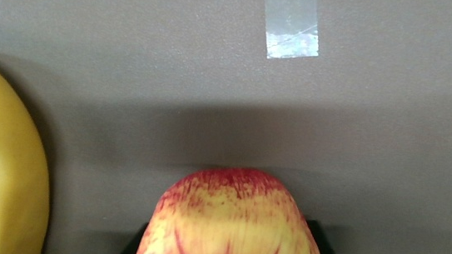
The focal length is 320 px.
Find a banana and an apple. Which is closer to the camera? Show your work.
Banana: at (16, 171), depth ≈ 13.0 cm
Apple: at (227, 242), depth ≈ 10.0 cm
Compare the depths: 10.0 < 13.0
Answer: apple
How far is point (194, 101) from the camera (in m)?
0.153
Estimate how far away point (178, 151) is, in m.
0.155
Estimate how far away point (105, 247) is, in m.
0.159
